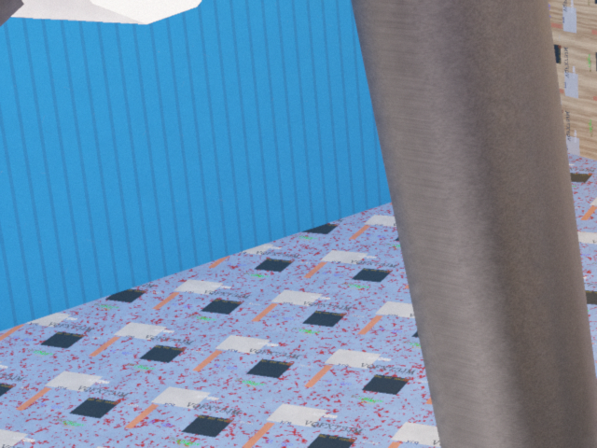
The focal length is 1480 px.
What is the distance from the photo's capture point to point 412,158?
0.48 m

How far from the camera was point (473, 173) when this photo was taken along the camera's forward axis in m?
0.48

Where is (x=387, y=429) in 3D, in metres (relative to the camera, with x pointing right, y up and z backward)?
(0.169, -0.390, -2.800)

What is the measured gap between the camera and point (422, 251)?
0.50 metres

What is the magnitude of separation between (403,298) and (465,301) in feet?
9.49

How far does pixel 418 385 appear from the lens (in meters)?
2.97

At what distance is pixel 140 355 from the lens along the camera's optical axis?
10.566ft

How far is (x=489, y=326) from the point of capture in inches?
20.04

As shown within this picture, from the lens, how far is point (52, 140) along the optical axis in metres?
3.38

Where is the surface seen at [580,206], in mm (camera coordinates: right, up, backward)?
(736, 45, -3856)

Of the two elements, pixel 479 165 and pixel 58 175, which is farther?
pixel 58 175

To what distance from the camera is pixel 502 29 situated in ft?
1.49

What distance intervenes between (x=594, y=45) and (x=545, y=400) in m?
3.68

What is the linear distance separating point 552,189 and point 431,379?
0.305 feet

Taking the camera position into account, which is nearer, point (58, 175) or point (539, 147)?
point (539, 147)

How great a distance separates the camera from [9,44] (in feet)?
10.70

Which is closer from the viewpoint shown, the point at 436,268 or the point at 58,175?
the point at 436,268

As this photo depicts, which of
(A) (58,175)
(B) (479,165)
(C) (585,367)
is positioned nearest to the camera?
(B) (479,165)

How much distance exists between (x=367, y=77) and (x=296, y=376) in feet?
8.51

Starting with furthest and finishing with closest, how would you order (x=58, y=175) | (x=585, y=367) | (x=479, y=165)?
(x=58, y=175) > (x=585, y=367) > (x=479, y=165)

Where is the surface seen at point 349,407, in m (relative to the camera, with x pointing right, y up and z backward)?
(0.100, -0.360, -2.901)

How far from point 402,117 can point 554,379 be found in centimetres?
11.6

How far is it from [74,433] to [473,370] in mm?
2457
